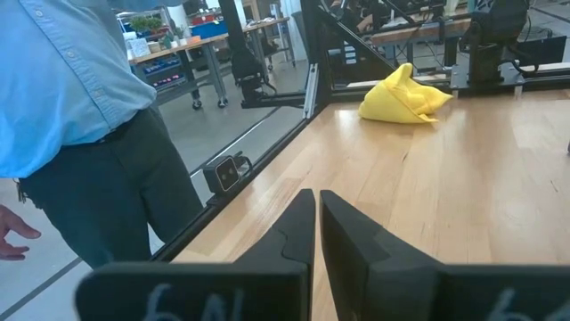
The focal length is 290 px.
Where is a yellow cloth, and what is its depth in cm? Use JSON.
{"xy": [401, 102], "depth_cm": 54.7}
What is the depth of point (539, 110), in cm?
50.4
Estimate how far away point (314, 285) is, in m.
0.281
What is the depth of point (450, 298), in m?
0.036
